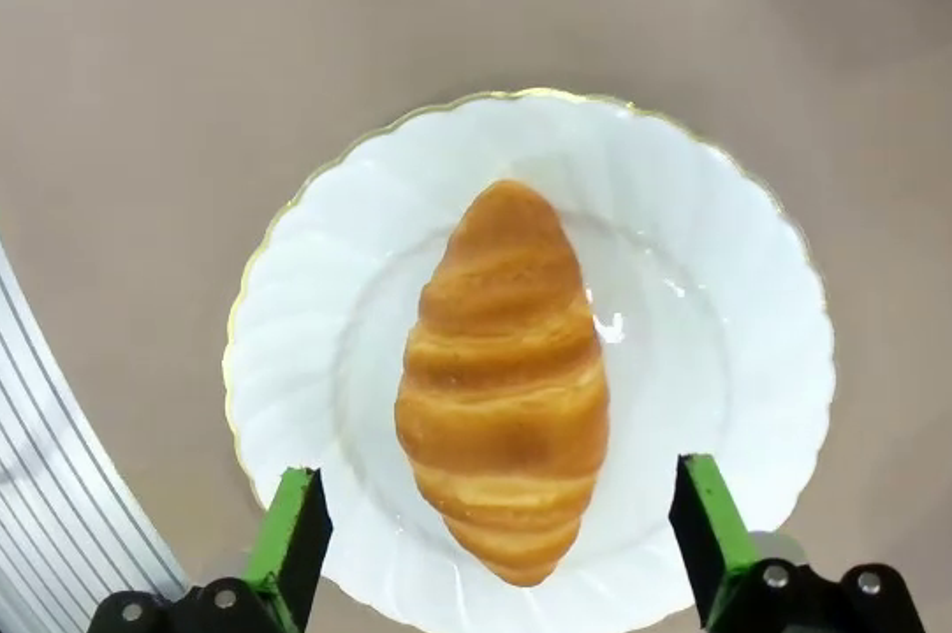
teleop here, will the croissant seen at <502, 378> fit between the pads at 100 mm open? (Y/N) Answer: Y
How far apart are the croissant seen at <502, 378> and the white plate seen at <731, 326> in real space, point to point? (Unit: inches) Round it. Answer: 3
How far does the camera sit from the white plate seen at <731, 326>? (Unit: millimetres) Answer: 209
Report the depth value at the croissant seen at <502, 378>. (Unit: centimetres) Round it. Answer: 18
